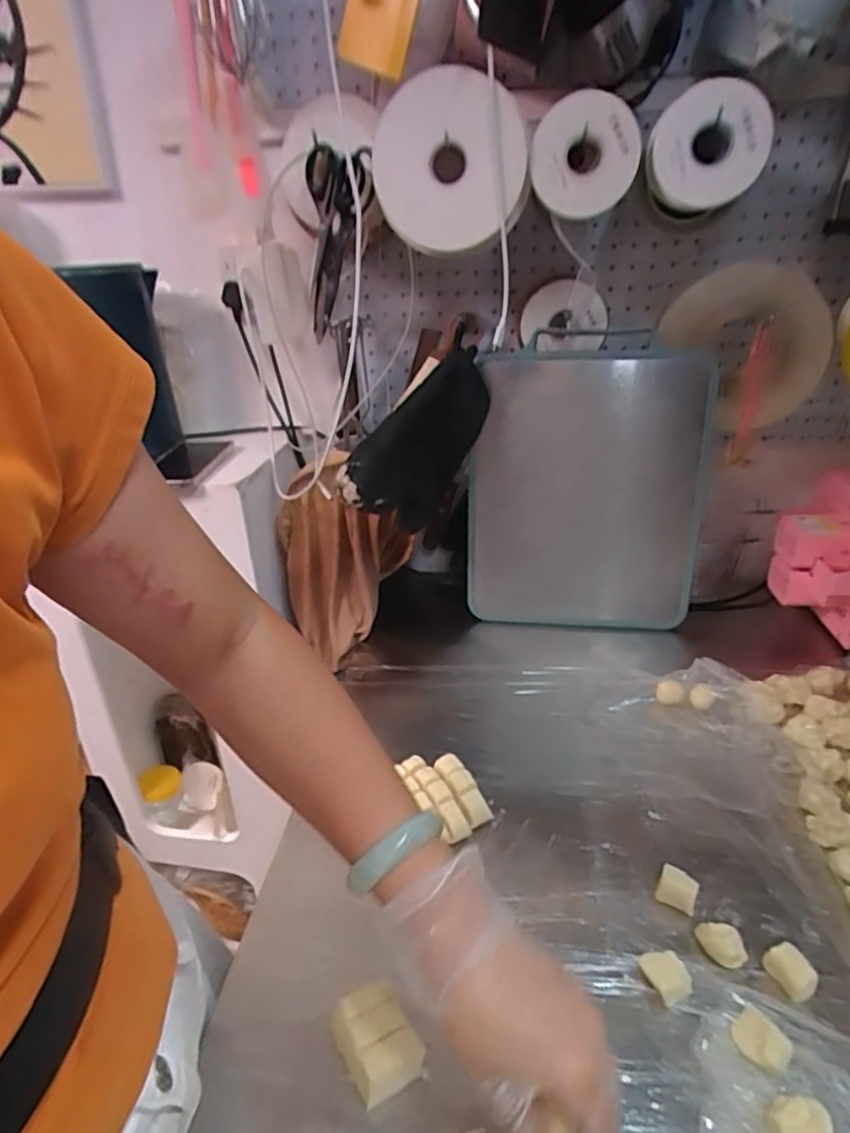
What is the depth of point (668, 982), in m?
0.43
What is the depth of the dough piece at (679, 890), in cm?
50.4
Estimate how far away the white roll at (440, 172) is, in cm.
66.7
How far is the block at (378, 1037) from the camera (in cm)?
41.3
